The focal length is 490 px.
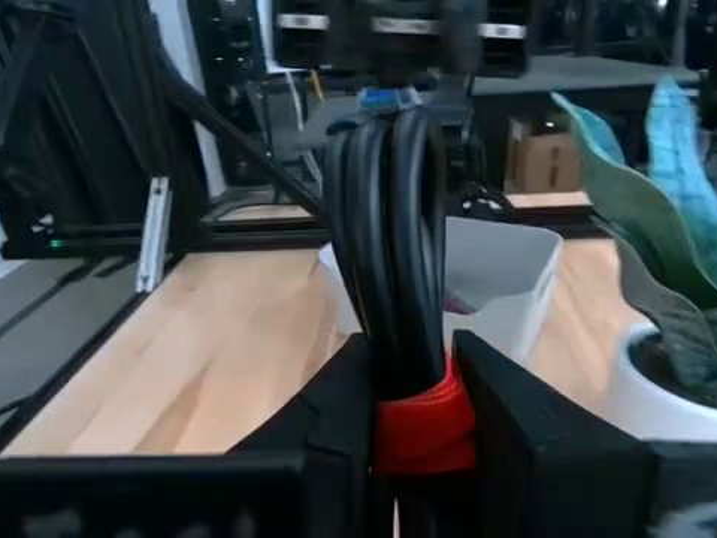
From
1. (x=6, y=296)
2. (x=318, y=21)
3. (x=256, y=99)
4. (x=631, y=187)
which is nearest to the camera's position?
(x=631, y=187)

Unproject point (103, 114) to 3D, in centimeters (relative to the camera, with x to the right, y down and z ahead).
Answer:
(-136.9, -83.1, 259.5)

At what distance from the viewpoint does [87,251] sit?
698mm

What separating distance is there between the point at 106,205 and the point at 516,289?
2583 mm

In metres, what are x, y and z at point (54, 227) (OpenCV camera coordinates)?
(-0.454, -0.061, 0.721)

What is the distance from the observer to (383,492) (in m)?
0.082

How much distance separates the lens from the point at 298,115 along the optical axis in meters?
3.345

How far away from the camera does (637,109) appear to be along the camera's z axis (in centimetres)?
91.3

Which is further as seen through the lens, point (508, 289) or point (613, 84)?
point (613, 84)

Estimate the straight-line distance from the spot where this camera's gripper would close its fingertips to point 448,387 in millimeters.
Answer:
26

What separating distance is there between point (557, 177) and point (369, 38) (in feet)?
10.241

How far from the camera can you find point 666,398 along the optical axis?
260 millimetres

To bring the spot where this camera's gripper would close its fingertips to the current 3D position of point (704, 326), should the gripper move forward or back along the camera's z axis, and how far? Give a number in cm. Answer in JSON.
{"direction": "forward", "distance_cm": 12.5}

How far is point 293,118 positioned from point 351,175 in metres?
3.484

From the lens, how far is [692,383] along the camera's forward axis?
0.273 metres

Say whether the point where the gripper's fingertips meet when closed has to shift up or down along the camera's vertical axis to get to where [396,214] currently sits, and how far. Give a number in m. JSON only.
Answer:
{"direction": "up", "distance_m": 0.028}

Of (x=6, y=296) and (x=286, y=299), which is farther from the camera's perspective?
(x=6, y=296)

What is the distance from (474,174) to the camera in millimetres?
617

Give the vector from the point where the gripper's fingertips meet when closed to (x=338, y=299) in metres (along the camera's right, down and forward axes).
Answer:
(-0.030, 0.009, 0.330)

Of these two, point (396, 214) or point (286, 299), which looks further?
point (286, 299)

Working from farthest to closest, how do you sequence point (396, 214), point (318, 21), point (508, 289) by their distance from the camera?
point (508, 289) > point (318, 21) > point (396, 214)

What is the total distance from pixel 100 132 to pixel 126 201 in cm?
37.7

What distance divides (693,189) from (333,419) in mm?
297

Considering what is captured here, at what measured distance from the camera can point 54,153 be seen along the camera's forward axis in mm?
2437

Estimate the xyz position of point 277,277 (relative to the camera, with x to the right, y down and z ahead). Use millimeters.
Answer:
(-99, 10, 588)

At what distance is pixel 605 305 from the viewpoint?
0.473m
